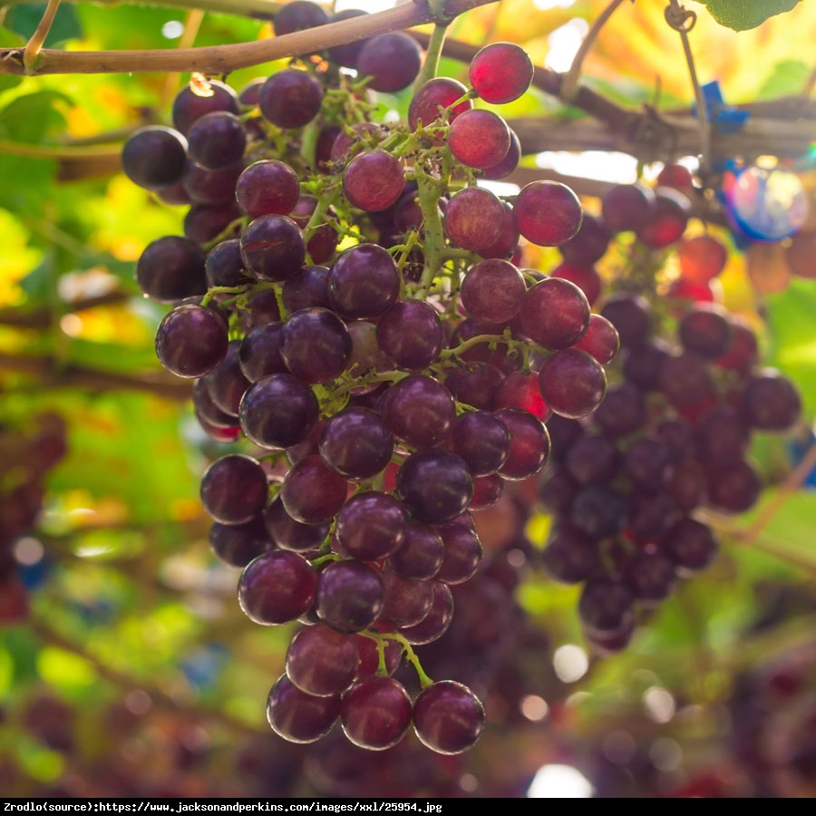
Test: the single grape @ (448,717) width greater than 4 cm? (Y/N) N
What depth would a depth sensor at the camera report for the dark purple grape @ (276,587)? 33.7 cm
How far is the purple grape @ (278,412) from me, looking through this camera? 33.4 cm
With the gripper opened to 1 cm, will the dark purple grape @ (276,587) fit between the fingers? (Y/N) N
Would you say the purple grape @ (278,412) is wider than 4.2 cm? (Y/N) N
How much distance lies between the single grape @ (448,717) and the purple grape @ (278,412), point to point? 8.8 cm
